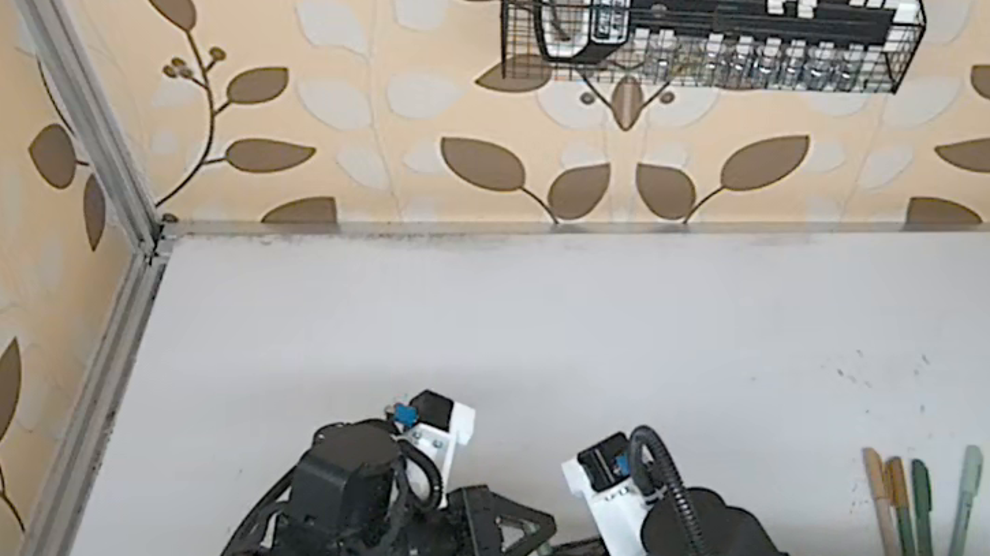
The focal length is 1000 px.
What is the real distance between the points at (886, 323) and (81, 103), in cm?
93.8
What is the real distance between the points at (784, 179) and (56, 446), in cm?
89.1
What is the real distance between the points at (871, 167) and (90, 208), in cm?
92.7
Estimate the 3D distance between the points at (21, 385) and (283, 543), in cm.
54.9
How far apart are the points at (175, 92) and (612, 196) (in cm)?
52.2
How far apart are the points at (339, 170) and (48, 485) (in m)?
0.479
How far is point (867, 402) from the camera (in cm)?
108.4
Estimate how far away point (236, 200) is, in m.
1.259
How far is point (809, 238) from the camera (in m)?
1.231
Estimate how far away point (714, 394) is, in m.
1.099
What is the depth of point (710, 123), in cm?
115.7
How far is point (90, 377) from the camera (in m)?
1.171
